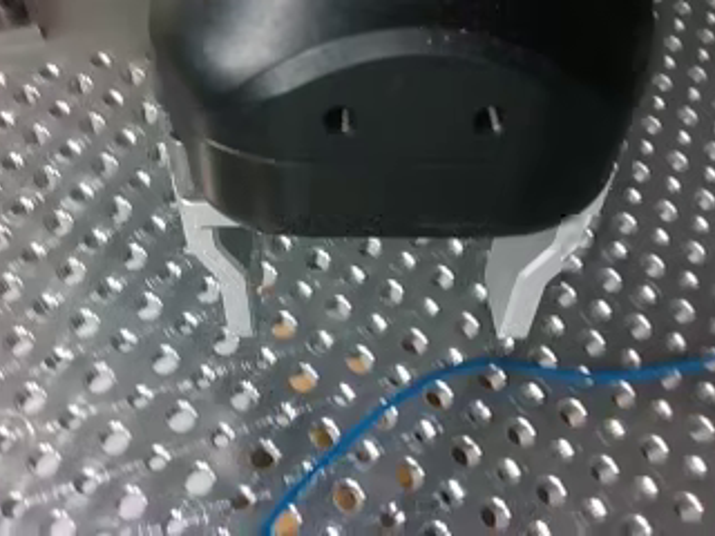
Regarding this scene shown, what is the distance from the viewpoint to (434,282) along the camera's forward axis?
0.797 ft

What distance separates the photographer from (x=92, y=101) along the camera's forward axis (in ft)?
0.846

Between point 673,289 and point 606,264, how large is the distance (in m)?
0.026

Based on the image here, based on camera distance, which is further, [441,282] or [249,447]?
[441,282]

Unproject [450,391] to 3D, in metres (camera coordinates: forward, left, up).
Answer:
(0.224, -0.030, -0.041)

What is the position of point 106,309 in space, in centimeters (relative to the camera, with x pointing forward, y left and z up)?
(21.8, 8.2, -1.3)

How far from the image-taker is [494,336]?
0.237m

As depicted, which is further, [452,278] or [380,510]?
[452,278]

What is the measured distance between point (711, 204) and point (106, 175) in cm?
23.7

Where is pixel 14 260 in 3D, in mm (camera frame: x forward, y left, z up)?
(221, 113, 3)

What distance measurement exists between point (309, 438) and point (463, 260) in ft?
0.287

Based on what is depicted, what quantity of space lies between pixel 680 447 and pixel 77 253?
0.210 metres

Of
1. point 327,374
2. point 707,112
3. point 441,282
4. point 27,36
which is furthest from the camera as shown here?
point 707,112

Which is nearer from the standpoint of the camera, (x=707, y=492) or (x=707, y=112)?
(x=707, y=492)

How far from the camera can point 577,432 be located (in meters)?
0.224

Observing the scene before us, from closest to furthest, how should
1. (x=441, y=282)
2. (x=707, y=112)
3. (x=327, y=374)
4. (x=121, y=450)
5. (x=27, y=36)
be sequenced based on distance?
(x=121, y=450) → (x=327, y=374) → (x=441, y=282) → (x=27, y=36) → (x=707, y=112)

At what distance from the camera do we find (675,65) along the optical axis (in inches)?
12.54

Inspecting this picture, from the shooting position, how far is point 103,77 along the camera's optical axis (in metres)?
0.264

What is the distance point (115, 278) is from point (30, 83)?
0.092 metres

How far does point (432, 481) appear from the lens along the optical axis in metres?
0.209

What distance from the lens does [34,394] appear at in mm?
201

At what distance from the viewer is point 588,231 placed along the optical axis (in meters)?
0.265

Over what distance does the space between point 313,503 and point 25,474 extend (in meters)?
0.083
